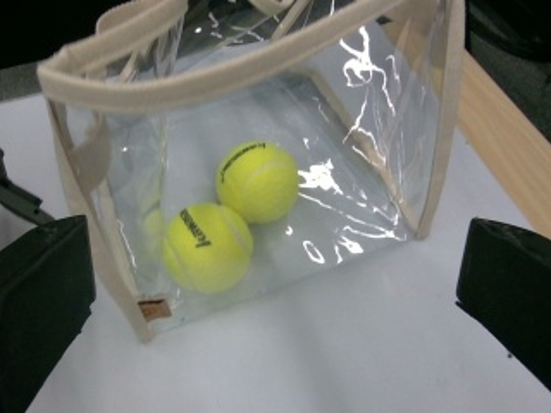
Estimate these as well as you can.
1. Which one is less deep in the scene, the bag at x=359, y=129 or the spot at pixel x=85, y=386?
spot at pixel x=85, y=386
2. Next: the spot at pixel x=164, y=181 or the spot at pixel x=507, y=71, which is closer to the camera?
spot at pixel x=164, y=181
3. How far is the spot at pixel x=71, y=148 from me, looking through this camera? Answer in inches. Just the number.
5.7
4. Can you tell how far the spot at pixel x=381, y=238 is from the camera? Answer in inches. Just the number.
13.0
